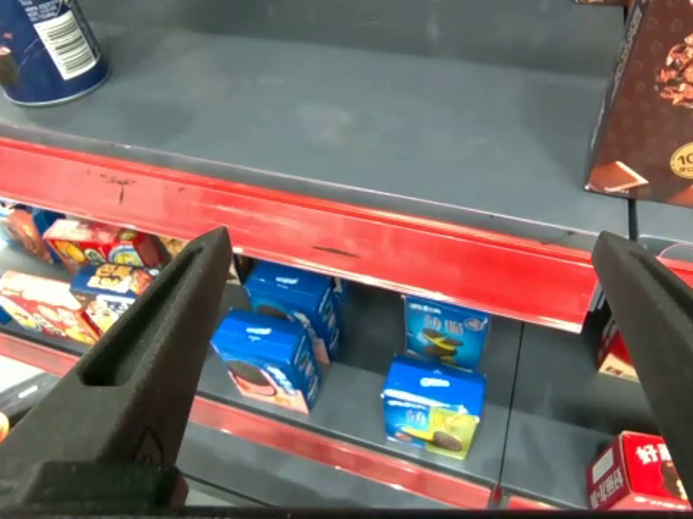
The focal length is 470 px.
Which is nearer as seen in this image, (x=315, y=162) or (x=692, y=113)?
(x=692, y=113)

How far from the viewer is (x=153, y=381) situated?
8.1 centimetres

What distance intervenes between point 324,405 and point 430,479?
15.4 cm

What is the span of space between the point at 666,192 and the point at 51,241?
784 mm

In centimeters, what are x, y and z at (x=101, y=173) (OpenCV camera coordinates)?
(-14.3, -5.1, 28.8)

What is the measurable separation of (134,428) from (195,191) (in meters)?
0.21

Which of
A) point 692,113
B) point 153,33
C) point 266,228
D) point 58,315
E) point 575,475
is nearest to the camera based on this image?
point 692,113

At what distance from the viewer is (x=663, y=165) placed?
0.635 feet

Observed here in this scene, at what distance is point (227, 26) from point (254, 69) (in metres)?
0.08

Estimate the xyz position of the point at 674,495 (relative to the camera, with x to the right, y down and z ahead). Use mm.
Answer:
(289, 208, 393)

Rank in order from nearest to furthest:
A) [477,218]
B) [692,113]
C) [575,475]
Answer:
[692,113]
[477,218]
[575,475]

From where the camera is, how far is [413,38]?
0.34m

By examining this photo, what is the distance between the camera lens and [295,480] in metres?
0.65

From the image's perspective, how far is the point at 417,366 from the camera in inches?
18.68

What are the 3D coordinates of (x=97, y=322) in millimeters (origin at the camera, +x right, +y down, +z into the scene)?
(-308, 78, 611)

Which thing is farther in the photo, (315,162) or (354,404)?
(354,404)

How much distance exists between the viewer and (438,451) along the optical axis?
536 millimetres

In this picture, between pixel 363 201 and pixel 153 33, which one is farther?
pixel 153 33

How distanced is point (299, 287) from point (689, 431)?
449mm

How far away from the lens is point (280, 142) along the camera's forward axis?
10.68 inches

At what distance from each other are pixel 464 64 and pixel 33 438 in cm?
30.8

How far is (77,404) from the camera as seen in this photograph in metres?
0.07

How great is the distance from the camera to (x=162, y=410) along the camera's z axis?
0.08m
